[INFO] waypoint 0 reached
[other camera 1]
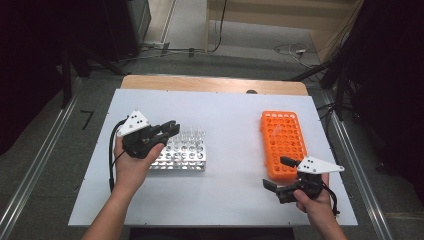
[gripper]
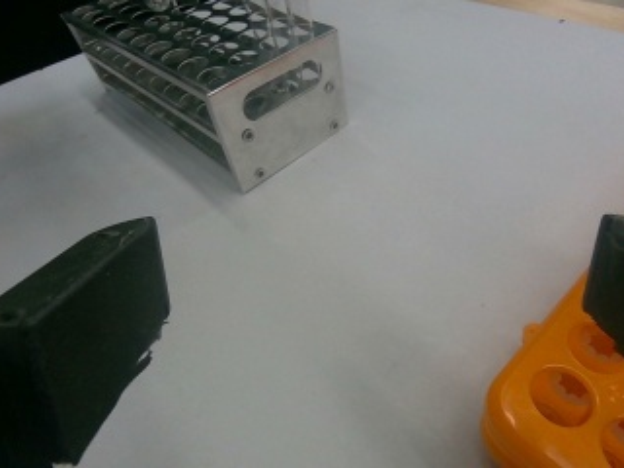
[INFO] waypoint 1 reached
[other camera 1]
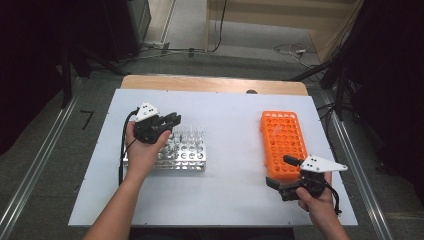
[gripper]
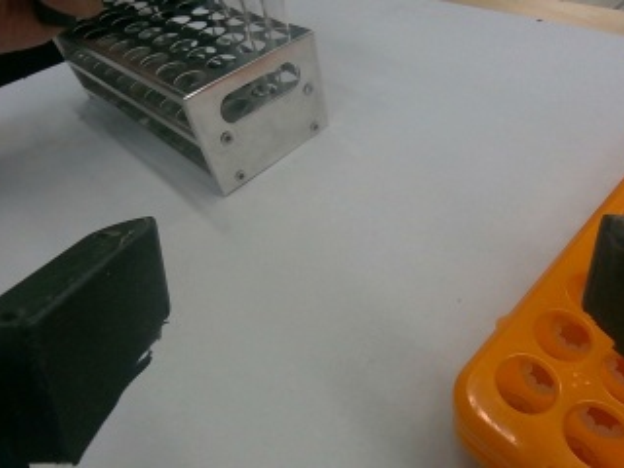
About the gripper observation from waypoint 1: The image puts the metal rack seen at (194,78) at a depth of 25.7 cm.
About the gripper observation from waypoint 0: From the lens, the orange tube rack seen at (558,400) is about 12.6 cm away.
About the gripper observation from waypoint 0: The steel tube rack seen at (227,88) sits 24.4 cm from the camera.
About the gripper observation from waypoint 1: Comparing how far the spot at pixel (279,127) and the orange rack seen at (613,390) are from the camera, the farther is the spot at pixel (279,127).
